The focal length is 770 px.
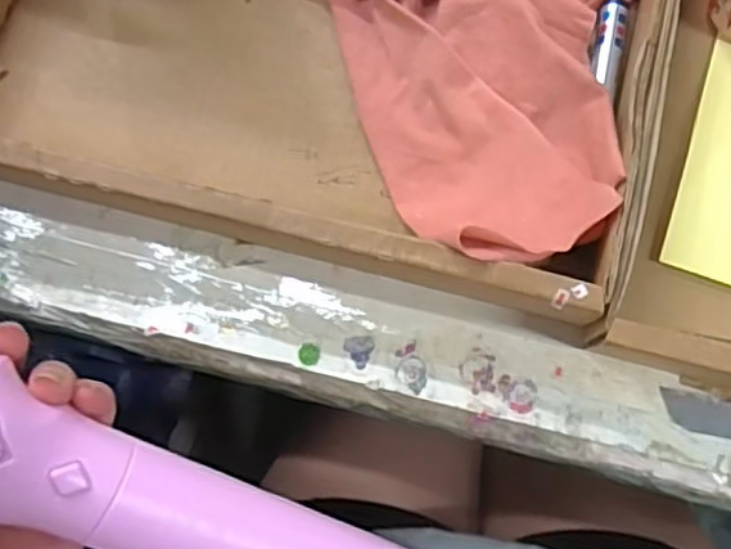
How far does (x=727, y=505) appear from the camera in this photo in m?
0.35

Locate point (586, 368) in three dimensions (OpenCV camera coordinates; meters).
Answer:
(0.106, 0.044, 0.367)

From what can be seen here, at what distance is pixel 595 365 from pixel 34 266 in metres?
0.28

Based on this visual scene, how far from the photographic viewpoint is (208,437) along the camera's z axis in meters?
1.08

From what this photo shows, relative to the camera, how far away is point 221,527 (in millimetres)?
301

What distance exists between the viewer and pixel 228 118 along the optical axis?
0.41m

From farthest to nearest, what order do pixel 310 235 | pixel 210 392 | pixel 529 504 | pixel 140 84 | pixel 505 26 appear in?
pixel 210 392 > pixel 529 504 > pixel 140 84 > pixel 505 26 > pixel 310 235

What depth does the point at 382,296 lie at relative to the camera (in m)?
0.39

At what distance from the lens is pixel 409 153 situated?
0.38 meters

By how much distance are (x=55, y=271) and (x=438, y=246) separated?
0.656ft

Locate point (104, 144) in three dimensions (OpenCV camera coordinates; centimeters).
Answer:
(-13.3, -6.9, 40.8)

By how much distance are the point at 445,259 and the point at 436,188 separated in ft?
0.21

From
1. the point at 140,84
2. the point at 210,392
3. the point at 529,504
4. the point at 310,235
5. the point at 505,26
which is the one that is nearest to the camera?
the point at 310,235

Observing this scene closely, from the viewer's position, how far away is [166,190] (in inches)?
13.41

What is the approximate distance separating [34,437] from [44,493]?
0.059 ft

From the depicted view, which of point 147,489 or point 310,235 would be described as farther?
point 310,235

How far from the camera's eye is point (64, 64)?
418mm

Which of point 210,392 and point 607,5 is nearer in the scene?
point 607,5

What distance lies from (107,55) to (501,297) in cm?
25.2

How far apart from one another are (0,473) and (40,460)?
0.01 m

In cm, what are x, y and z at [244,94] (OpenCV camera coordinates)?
(-6.3, -9.6, 40.6)

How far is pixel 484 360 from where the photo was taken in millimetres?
371

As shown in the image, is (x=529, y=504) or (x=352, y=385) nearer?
(x=352, y=385)
